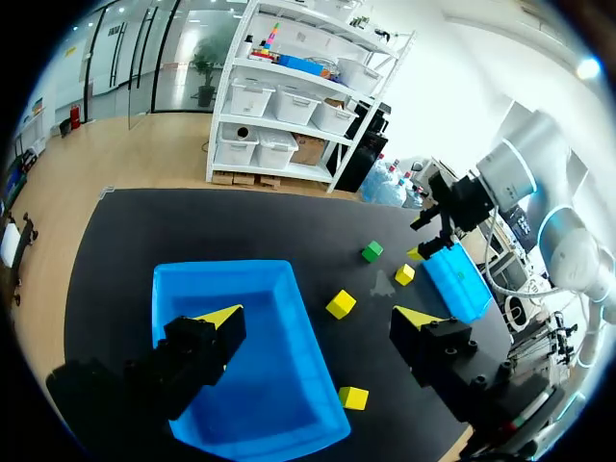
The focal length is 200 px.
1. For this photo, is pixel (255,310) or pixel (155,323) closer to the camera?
pixel (155,323)
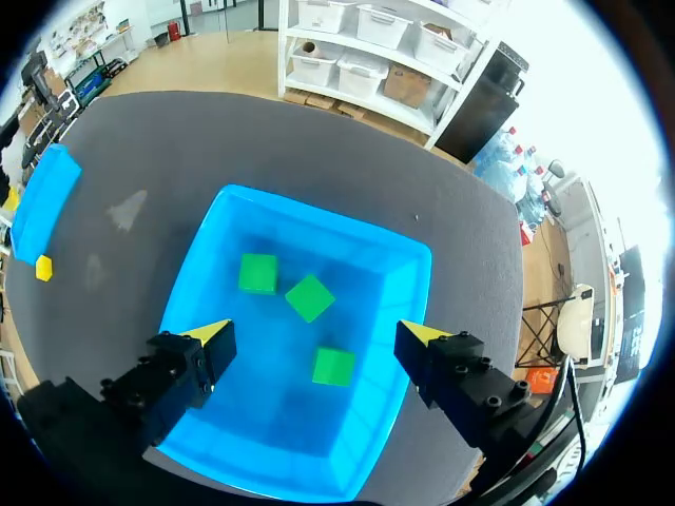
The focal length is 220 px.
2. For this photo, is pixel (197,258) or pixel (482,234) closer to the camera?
pixel (197,258)
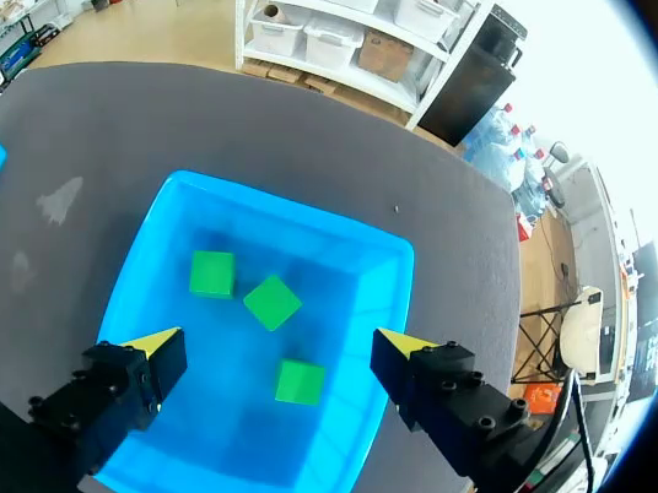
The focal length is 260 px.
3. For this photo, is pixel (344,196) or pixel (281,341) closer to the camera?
pixel (281,341)
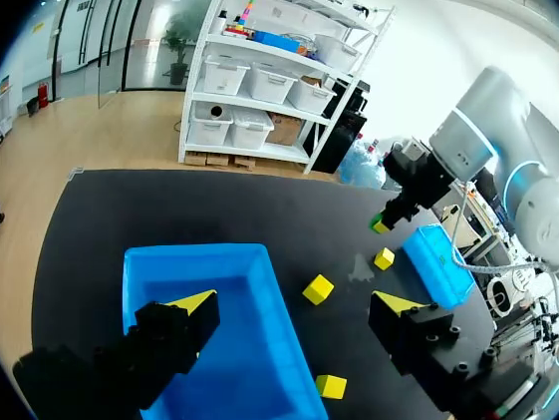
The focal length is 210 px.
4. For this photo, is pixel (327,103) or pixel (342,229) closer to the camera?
pixel (342,229)
